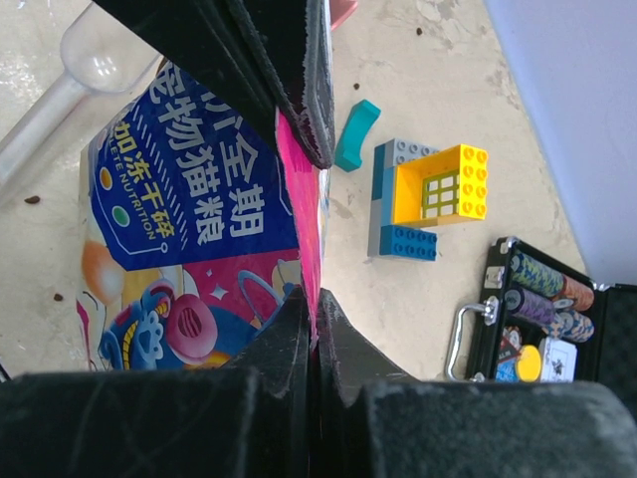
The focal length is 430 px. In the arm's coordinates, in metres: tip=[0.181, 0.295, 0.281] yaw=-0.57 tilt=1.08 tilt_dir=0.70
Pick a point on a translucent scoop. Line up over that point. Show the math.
Translucent scoop: at (108, 59)
Spot straight below the gripper: (167, 325)
Error right in the picture ≈ -0.068 m
Error up in the picture ≈ 0.220 m
Picture right, in the arm's axes = (cos(yaw), sin(yaw)) = (cos(-0.57), sin(-0.57)) = (0.842, -0.540)
Picture up, in the arm's axes = (-sin(yaw), cos(yaw)) = (0.540, 0.842)
Move = error right × picture right + error up × picture up = -0.068 × (0.842, -0.540) + 0.220 × (0.540, 0.842) = (0.062, 0.222) m
Target = tip + move = (0.181, 0.295) + (0.062, 0.222) = (0.243, 0.517) m
Length of the move = √(0.062² + 0.222²) = 0.230 m
Lined up before the move (within 0.02 m)? 0.230 ≥ 0.02, so no
